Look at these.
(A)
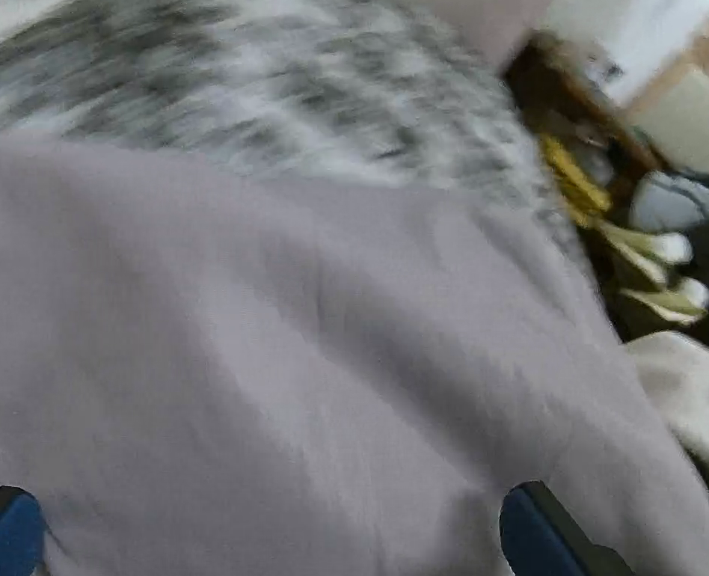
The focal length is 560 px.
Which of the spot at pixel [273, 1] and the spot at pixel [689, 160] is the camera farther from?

the spot at pixel [689, 160]

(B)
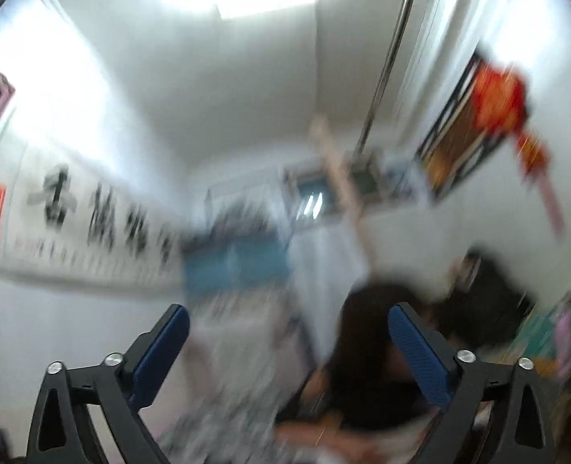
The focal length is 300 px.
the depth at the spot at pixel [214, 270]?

222.0 cm

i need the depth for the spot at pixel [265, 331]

185.3 cm

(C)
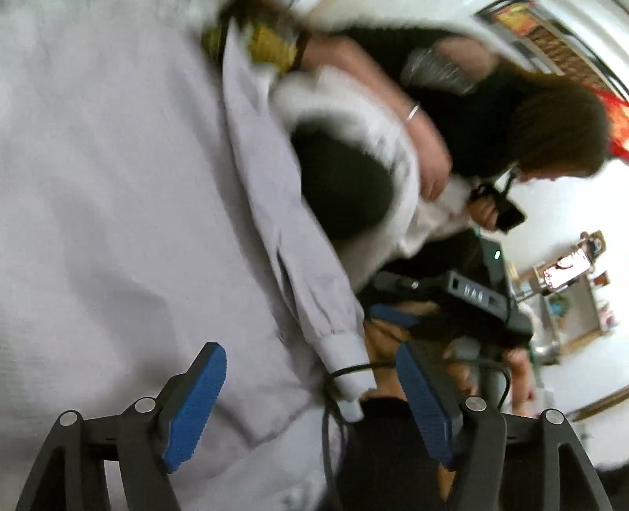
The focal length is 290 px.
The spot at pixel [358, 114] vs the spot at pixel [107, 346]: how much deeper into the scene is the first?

17.1 cm

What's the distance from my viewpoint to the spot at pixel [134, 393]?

12.5 cm

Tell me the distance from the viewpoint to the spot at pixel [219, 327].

18.4 cm

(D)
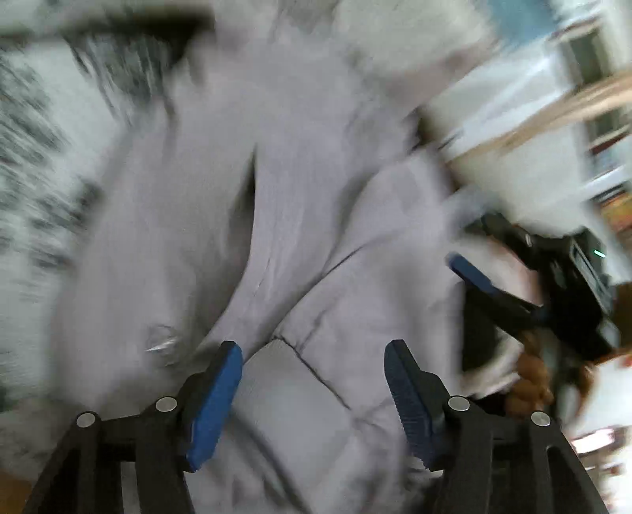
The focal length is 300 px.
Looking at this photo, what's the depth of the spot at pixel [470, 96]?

161.9 cm

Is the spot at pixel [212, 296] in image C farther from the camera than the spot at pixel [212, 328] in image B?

no

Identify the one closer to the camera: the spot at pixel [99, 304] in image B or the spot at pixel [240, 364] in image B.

the spot at pixel [99, 304] in image B

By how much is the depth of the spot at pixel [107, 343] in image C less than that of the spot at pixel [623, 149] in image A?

156.0 cm

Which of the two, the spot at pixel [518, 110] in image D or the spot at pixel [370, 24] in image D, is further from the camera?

the spot at pixel [518, 110] in image D

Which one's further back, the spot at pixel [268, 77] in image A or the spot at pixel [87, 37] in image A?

the spot at pixel [268, 77] in image A

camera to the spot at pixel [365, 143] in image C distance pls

30.4 cm

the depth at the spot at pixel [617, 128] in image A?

162.8 cm

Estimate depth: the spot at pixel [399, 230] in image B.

262.2 cm

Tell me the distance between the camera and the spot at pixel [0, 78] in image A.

22.5 cm

